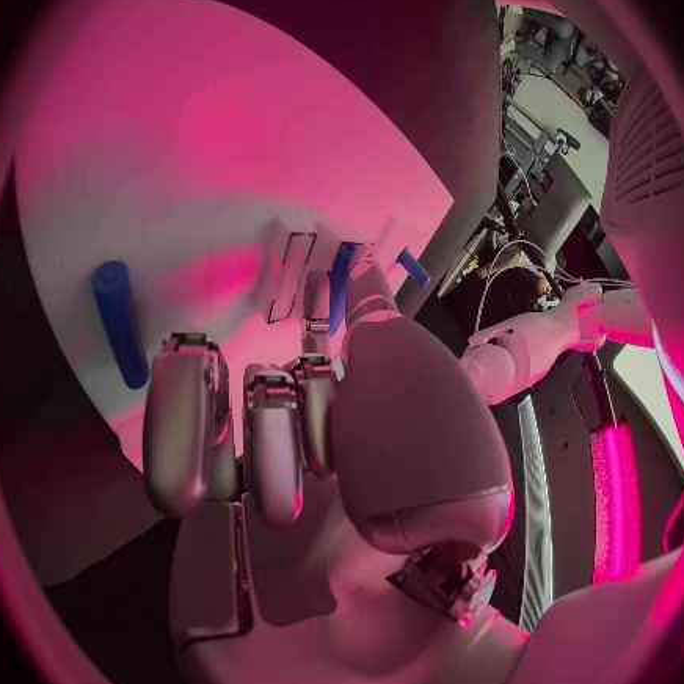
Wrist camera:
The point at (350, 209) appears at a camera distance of 13.3 centimeters.
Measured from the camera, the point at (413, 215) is 20.2 centimeters away.
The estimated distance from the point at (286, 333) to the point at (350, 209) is 9.6 centimeters.
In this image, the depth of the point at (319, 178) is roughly 9.9 centimeters.
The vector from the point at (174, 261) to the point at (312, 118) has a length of 7.8 centimeters.
